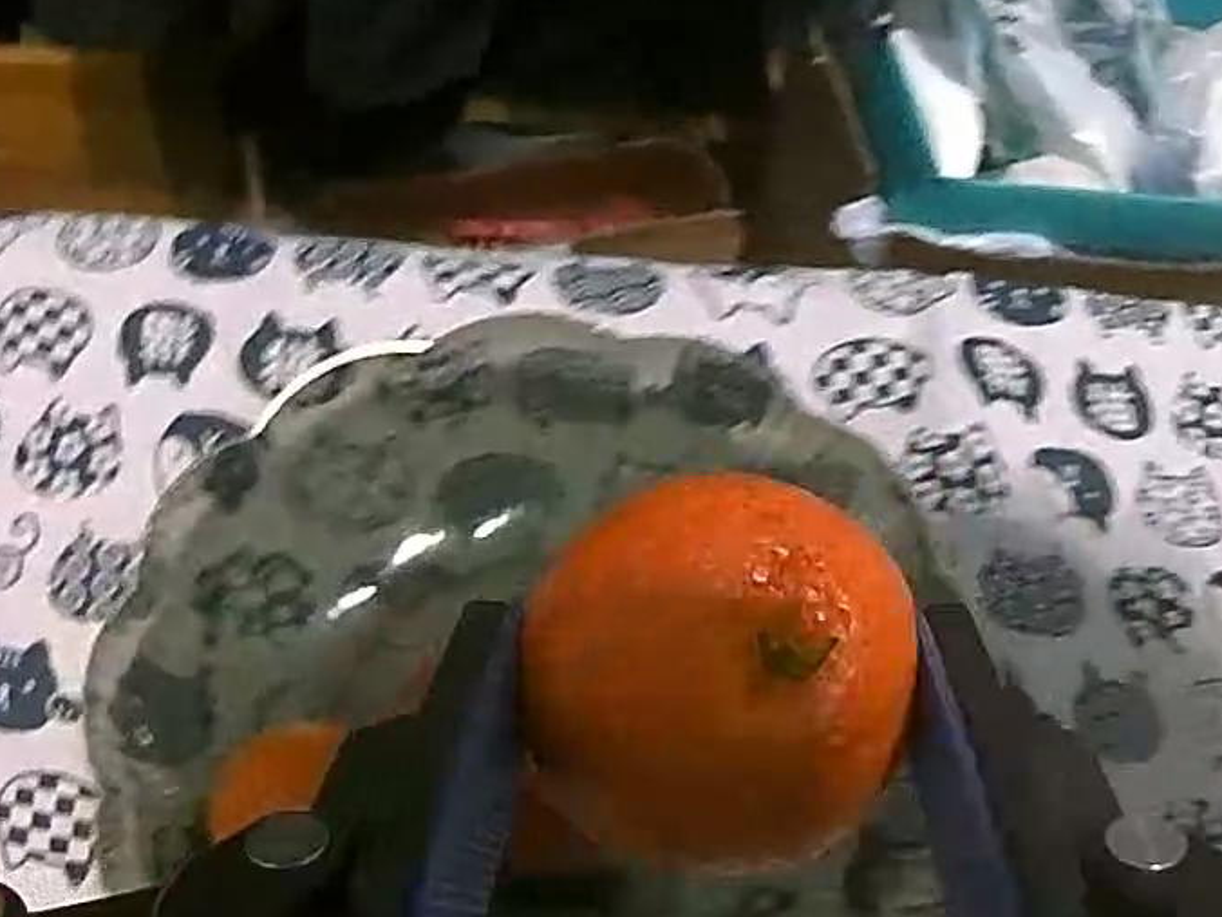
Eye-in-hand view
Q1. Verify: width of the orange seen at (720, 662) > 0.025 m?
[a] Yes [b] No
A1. [a]

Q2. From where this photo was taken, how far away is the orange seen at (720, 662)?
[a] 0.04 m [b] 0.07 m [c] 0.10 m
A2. [c]

